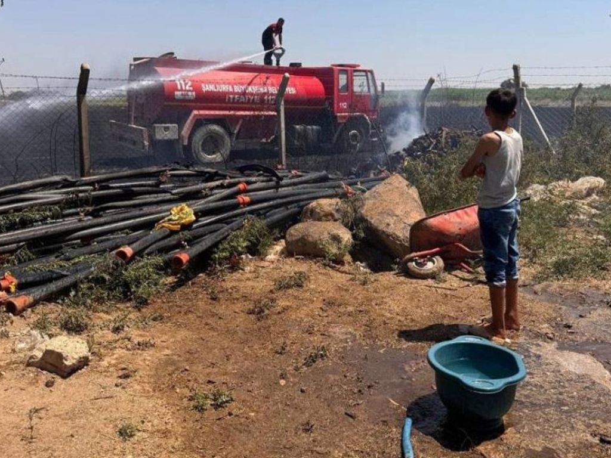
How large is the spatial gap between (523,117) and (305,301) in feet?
48.0

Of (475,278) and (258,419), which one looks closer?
(258,419)

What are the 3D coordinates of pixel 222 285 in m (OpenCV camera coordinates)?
(-0.78, 0.53, 5.73)

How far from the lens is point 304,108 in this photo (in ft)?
50.0

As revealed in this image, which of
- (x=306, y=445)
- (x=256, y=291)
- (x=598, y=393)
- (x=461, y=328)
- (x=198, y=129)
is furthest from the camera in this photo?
(x=198, y=129)

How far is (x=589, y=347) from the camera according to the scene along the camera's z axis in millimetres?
4477

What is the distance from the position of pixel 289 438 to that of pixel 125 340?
70.3 inches

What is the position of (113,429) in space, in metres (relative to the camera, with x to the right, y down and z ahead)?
(-1.01, 1.06, 3.22)

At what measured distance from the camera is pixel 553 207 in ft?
27.3

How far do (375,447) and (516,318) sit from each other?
2.06 m

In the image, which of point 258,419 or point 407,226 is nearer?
point 258,419

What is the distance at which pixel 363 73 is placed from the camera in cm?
1614

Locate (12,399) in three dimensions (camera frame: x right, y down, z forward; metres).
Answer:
(-1.67, 0.97, 3.46)

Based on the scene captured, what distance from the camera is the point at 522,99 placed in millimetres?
13021

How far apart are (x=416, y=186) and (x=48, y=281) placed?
4867mm

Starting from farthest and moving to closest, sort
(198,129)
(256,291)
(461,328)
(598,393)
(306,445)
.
(198,129), (256,291), (461,328), (598,393), (306,445)

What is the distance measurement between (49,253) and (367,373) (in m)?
3.29

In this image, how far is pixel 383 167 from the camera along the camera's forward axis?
42.6ft

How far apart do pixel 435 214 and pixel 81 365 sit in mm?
3712

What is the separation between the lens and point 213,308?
5260 millimetres

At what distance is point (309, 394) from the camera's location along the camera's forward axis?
12.2ft

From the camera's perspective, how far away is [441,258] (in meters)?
6.24

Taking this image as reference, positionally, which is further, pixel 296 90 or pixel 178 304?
pixel 296 90
